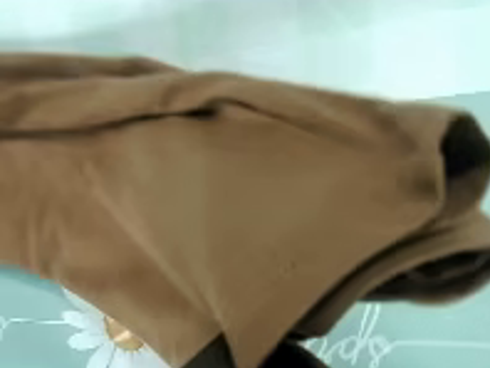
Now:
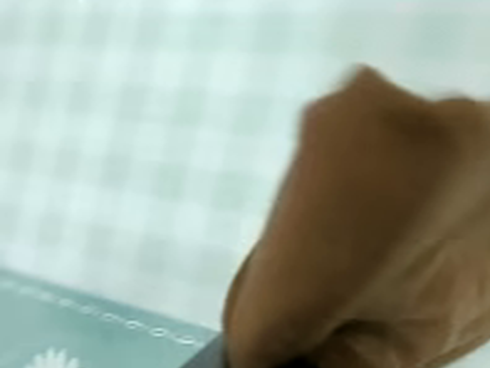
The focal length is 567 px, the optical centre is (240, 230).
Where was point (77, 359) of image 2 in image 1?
out of view
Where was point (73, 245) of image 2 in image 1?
out of view
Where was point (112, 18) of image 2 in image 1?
out of view
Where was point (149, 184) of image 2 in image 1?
out of view
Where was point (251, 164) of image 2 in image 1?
out of view
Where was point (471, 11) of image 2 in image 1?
out of view
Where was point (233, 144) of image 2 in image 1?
out of view
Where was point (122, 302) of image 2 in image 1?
out of view
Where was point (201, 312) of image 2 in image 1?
out of view
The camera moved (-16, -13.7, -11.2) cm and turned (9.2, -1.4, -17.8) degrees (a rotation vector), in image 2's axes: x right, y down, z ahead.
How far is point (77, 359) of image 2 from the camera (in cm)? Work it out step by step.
Same point in image 1: out of view, so can't triangulate
Estimated depth ≈ 66.2 cm
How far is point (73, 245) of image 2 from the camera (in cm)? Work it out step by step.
Same point in image 1: out of view, so can't triangulate
Estimated depth ≈ 67.8 cm
